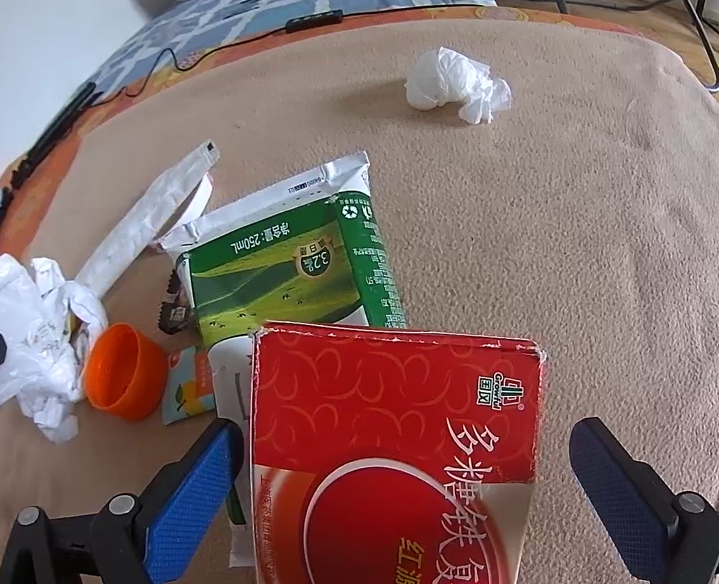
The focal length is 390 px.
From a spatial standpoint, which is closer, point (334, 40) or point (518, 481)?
point (518, 481)

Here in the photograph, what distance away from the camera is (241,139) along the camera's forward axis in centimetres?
25.3

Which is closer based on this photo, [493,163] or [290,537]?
[290,537]

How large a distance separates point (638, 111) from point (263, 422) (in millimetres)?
293

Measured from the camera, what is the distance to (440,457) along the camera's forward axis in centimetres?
8.7

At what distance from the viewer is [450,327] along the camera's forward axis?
0.155m

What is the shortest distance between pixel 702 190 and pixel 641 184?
0.050 metres

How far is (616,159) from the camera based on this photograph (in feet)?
0.600

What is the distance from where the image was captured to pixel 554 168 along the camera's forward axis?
0.186 m

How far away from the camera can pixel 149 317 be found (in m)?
0.195

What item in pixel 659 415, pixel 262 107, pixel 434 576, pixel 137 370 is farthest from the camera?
pixel 262 107

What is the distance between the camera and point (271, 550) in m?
0.088

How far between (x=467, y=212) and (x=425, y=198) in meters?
0.023

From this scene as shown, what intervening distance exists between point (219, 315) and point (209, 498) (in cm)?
6.3

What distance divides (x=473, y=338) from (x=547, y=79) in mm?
239

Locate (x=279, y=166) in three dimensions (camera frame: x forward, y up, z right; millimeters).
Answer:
(228, 77, -51)

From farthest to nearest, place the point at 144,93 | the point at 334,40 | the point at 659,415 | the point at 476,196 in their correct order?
1. the point at 144,93
2. the point at 334,40
3. the point at 476,196
4. the point at 659,415

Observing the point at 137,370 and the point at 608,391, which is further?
the point at 137,370

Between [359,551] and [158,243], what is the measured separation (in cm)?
19.9

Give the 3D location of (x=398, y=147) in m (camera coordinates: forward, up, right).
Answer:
(0.214, 0.084, 0.021)

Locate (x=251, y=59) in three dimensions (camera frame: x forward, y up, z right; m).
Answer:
(0.312, 0.219, -0.108)

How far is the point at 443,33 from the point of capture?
272 mm

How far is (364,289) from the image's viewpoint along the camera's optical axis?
12.6 cm
